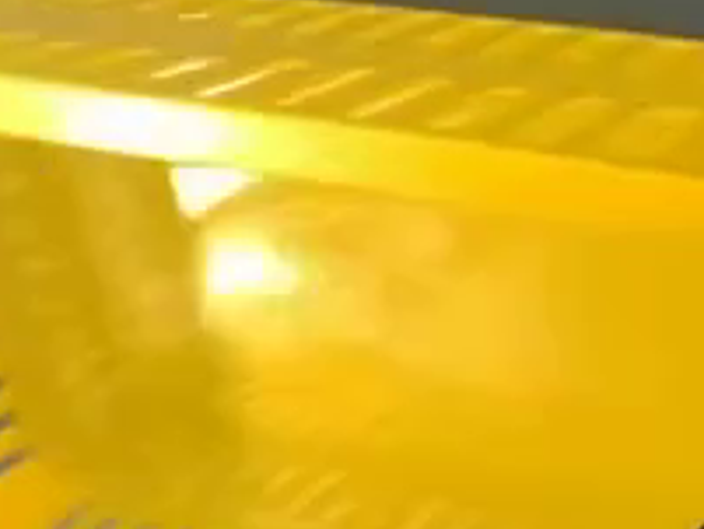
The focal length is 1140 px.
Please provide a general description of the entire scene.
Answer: The image is a blurred close-up dominated by a glossy yellow object that resembles a basket or bin, with a smooth rim and rows of slanted slots or ridges. Bright reflections appear on the rim and on the surface below it. A small dark grey area is visible at the upper right.
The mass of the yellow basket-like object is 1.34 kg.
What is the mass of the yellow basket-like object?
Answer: The mass of the yellow basket-like object is 1.34 kg.
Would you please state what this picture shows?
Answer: The picture shows a close, blurred view of a shiny yellow container-like object with bright light reflecting off it.
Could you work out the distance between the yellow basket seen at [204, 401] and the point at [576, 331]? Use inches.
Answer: 2.7 in.
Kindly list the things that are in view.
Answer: A yellow basket-like object with slanted markings and a dark grey background area are in view.
